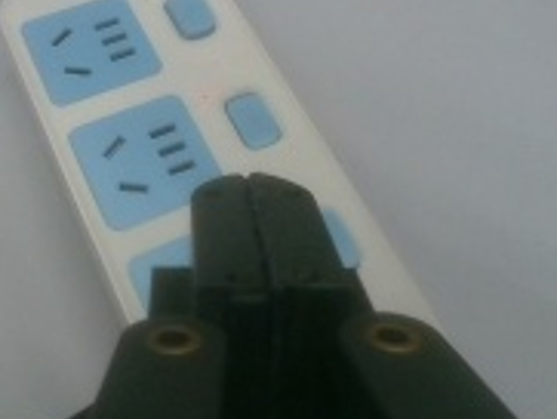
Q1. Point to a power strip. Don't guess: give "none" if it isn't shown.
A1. (x=152, y=106)

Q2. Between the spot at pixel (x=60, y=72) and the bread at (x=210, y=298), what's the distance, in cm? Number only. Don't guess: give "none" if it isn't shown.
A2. none

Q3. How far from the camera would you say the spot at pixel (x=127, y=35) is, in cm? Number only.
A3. 19.6

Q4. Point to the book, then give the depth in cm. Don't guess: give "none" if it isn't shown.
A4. none

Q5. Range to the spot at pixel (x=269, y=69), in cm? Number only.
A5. 19.9

